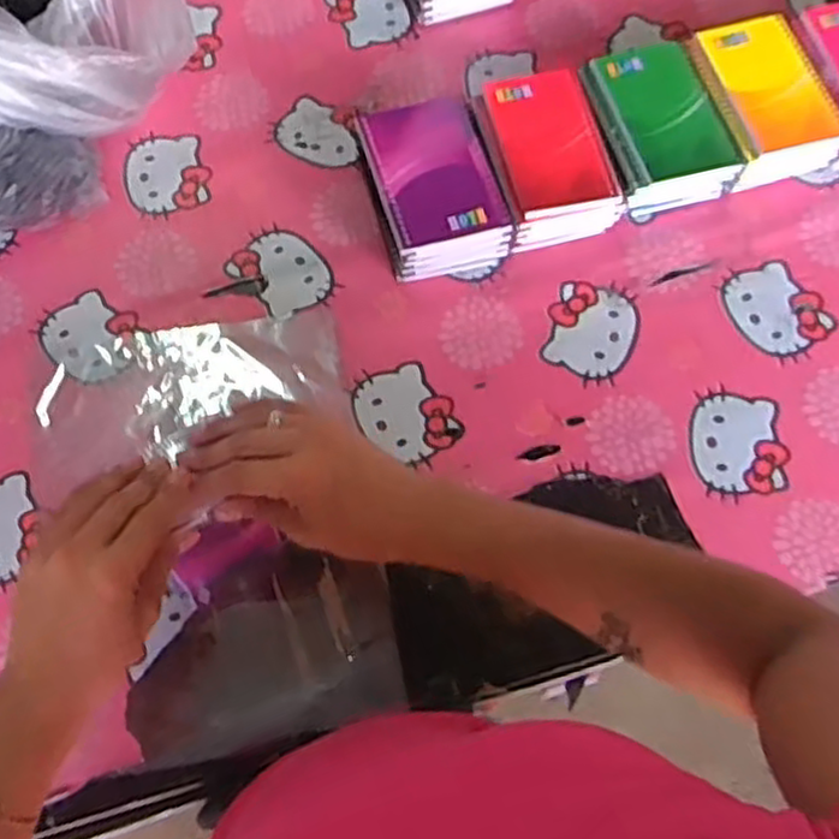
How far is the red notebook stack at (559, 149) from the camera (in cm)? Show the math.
Opposite edges: (525, 75), (572, 241)
Real size ~ 14.8 cm
Apparent size = sqrt((572 - 525)**2 + (241 - 75)**2) = 173 px
Focal length ~ 860 px
Depth = focal length * real size / apparent size = 860 * 14.8 / 173 = 73.6 cm
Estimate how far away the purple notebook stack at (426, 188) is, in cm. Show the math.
Opposite edges: (411, 104), (458, 275)
Real size ~ 14.8 cm
Apparent size = sqrt((458 - 411)**2 + (275 - 104)**2) = 177 px
Depth = focal length * real size / apparent size = 860 * 14.8 / 177 = 71.9 cm
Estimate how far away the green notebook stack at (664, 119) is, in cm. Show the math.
Opposite edges: (639, 46), (693, 203)
Real size ~ 14.3 cm
Apparent size = sqrt((693 - 639)**2 + (203 - 46)**2) = 166 px
Depth = focal length * real size / apparent size = 860 * 14.3 / 166 = 74.1 cm
